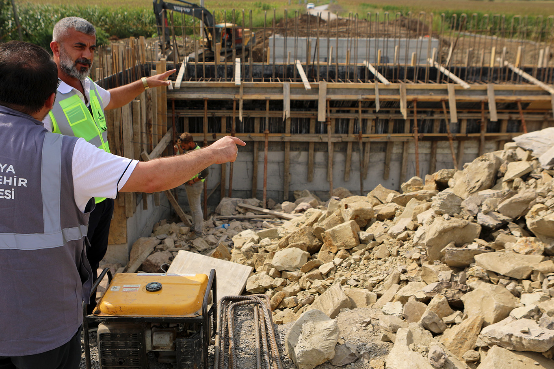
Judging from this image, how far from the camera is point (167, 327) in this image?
3.51 meters

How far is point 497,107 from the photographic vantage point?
10.9 metres

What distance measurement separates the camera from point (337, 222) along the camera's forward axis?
6.92m

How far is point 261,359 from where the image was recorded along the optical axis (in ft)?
13.1

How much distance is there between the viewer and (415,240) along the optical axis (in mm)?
5575

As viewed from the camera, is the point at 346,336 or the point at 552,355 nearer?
the point at 552,355

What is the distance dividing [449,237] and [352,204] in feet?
7.75

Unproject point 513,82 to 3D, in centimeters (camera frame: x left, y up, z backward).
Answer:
(-545, 236, -1116)

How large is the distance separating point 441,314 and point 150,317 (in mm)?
2516

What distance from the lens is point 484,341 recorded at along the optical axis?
3707 millimetres

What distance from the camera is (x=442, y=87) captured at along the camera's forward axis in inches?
393

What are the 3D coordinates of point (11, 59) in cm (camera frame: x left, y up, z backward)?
(102, 48, -177)

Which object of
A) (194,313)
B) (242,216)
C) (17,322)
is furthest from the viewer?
(242,216)

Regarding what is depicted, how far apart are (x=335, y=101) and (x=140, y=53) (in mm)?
4199

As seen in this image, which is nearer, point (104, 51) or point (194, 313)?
point (194, 313)

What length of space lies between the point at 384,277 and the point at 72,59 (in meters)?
4.00

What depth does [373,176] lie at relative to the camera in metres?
10.9

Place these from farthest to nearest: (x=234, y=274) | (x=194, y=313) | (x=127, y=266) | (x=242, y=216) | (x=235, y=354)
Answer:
(x=242, y=216) → (x=127, y=266) → (x=234, y=274) → (x=235, y=354) → (x=194, y=313)

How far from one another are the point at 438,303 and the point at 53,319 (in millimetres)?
3370

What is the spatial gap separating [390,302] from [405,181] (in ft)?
21.3

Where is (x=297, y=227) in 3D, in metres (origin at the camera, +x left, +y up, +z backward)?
(-0.32, -0.68, -7.63)

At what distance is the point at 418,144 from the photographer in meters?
10.6

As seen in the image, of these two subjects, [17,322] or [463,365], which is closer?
[17,322]
